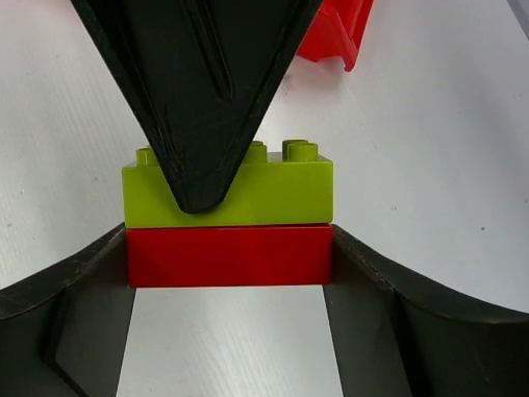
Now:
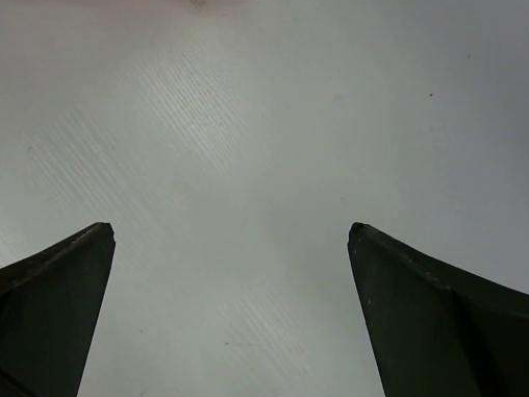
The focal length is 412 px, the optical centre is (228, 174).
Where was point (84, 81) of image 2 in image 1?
hidden
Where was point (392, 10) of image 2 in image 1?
[462, 140]
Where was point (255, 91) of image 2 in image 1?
hidden
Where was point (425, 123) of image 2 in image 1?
[471, 255]
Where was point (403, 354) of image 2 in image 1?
on the gripper
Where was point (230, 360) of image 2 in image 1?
out of view
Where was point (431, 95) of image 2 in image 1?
[483, 229]
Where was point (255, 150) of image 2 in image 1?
hidden
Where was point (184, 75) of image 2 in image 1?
hidden
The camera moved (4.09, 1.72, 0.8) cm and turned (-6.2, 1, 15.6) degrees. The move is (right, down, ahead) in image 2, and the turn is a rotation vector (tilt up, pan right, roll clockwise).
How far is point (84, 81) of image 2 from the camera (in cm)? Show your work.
In image 1: hidden, so can't triangulate
Estimated depth: about 31.3 cm
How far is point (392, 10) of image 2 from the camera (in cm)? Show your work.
In image 1: (462, 140)
Lens distortion: small
Without the rotation = (462, 140) rotated by (6.2, -1, -15.6) degrees = (434, 34)
Shift in x = 434 - 392 = 42 px
Pixels from centre = 434 - 228 = 206 px
Depth = (focal length * move right - pixels from centre * move ahead) / shift = (412 * 4.09 - 206 * 0.8) / 42 = (1685.08 - 164.8) / 42 = 1520.28 / 42 = 36.2 cm
